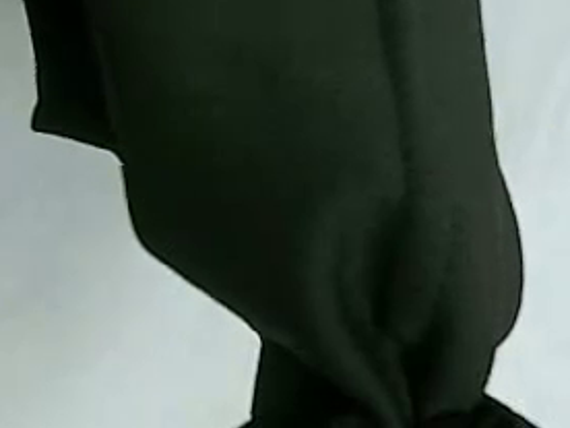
I'd like the distance from the camera to the point at column 46, row 280. (Unit: centimetres) Round it.
Answer:
roughly 21 cm
Between the point at column 182, row 352 and the point at column 339, row 98, which is at greater depth?
Answer:
the point at column 182, row 352
Quick one: depth of the point at column 393, row 199? (Unit: centimetres) Round it.
Answer:
roughly 12 cm
Distance from the point at column 191, row 331 to the point at column 32, row 158? (Unit: centimetres) Round it.
Answer:
roughly 5 cm
Give the depth of the point at column 32, row 158 relative to the camera. (Unit: centimetres) Round it.
Answer:
roughly 20 cm
Compute the depth of the point at column 120, row 286 in camera coordinates. (Unit: centimetres) Round it.
Answer:
roughly 21 cm
Give me the direct distance from the point at column 393, row 199 to the point at column 120, row 286. (Unit: centimetres) Round it.
Answer:
roughly 11 cm
